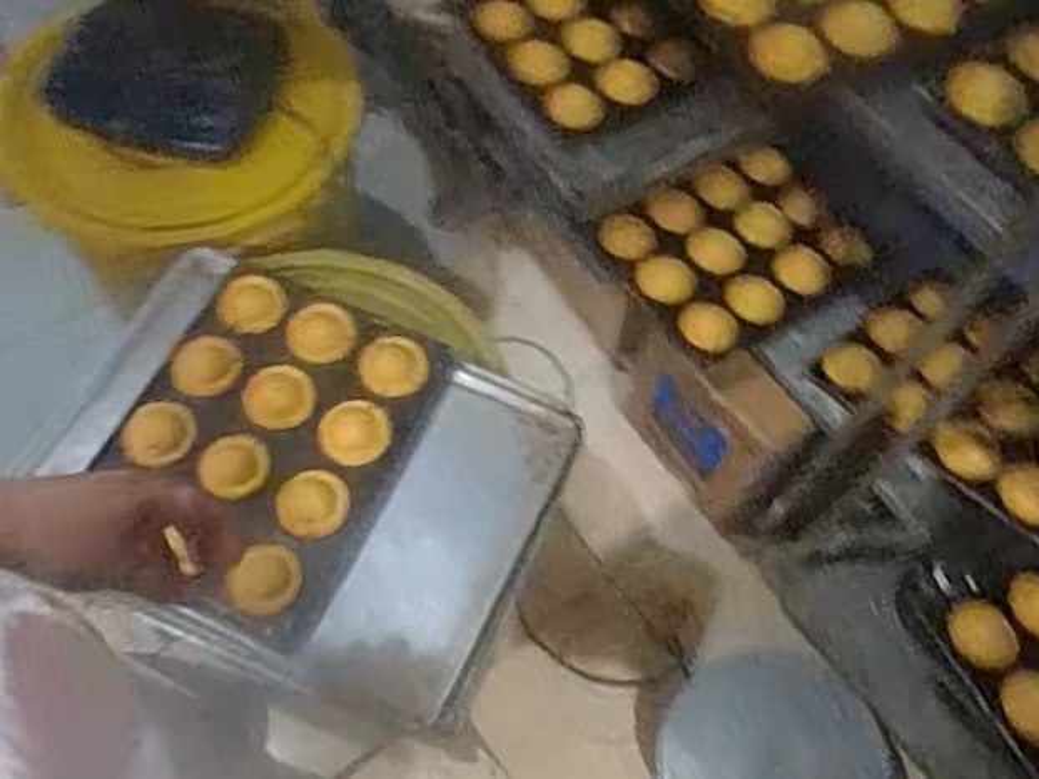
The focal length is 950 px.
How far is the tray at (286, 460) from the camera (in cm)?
92.3
